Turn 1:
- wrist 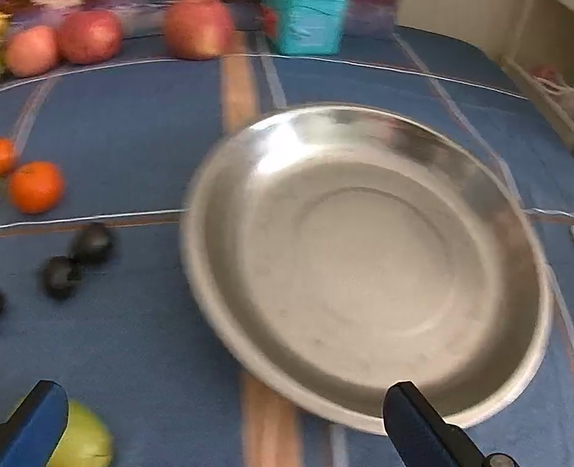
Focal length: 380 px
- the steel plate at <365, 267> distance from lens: 229 mm.
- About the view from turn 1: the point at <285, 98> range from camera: 315 mm.
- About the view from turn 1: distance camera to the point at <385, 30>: 450 mm.
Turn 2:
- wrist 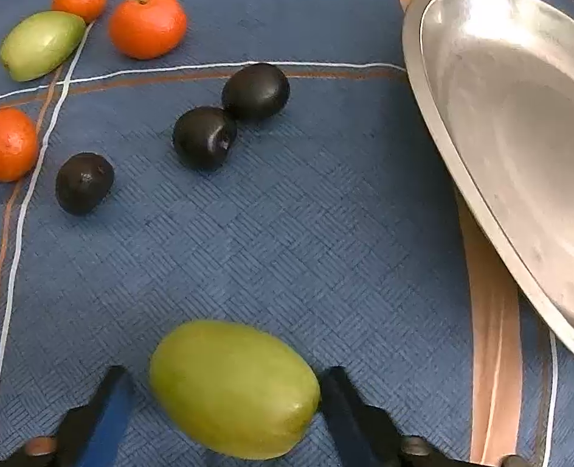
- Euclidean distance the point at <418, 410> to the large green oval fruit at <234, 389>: 72 mm.
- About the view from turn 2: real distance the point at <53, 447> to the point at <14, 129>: 135 mm.
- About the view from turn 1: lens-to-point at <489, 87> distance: 432 mm.
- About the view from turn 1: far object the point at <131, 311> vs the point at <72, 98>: The point at <72, 98>.
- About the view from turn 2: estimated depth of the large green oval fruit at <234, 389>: 91 mm.
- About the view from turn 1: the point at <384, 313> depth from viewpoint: 211 mm.
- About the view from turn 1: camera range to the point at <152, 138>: 276 mm.
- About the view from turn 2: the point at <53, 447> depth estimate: 60 mm.
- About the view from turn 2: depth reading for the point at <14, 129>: 127 mm.
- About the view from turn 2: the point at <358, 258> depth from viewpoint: 138 mm.
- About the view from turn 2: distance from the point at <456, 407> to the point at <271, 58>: 174 mm.
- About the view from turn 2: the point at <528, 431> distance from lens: 115 mm.
